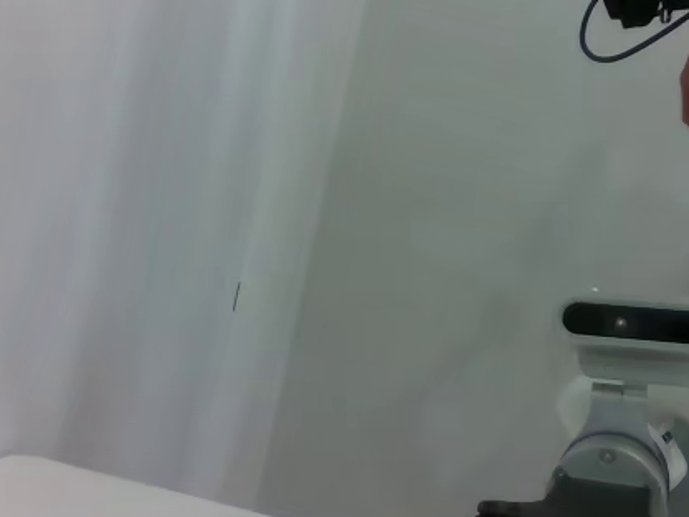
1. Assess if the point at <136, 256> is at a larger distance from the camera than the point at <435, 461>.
No
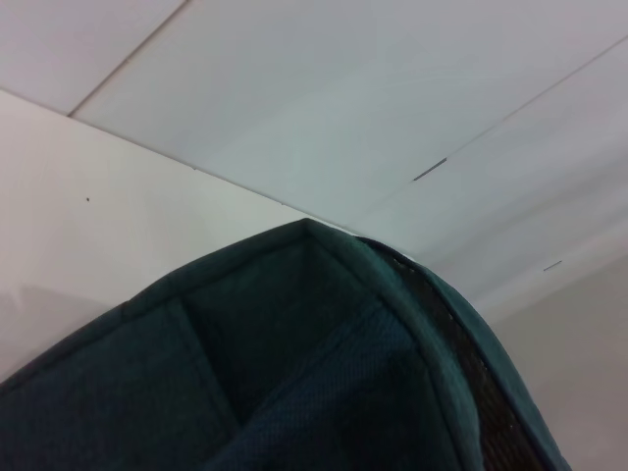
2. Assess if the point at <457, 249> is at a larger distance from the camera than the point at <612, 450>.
No
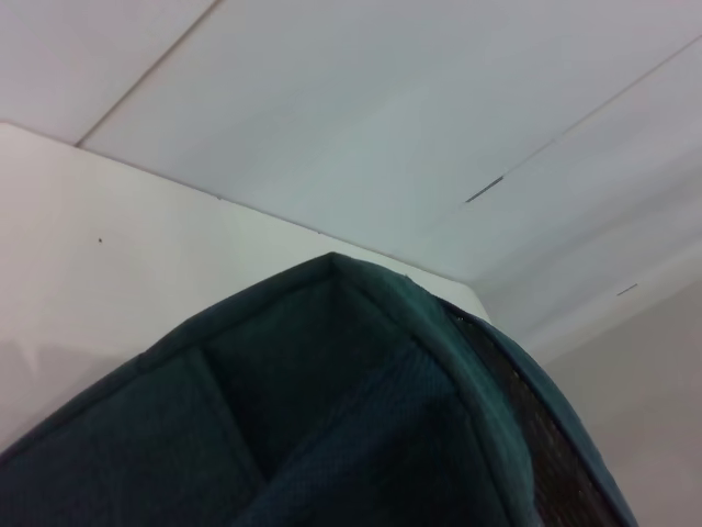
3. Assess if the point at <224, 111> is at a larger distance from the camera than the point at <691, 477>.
No
